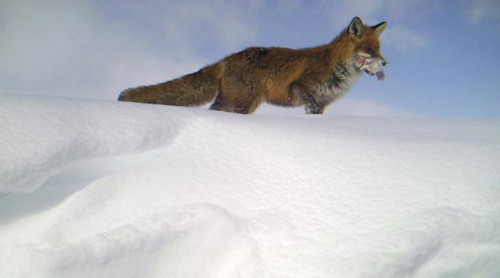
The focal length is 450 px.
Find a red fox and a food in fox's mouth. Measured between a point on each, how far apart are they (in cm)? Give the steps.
Red fox: pixel (275, 75), depth ~ 162.4 cm
Food in fox's mouth: pixel (370, 66), depth ~ 163.7 cm
Gap across the image ~ 34.9 cm
Depth gap = 163.7 - 162.4 = 1.3 cm
Total distance = sqrt(gap across the image**2 + depth gap**2) = sqrt(34.9**2 + 1.3**2) = 34.9 cm
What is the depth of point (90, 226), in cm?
73.8
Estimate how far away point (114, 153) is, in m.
0.857
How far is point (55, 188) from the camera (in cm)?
81.0
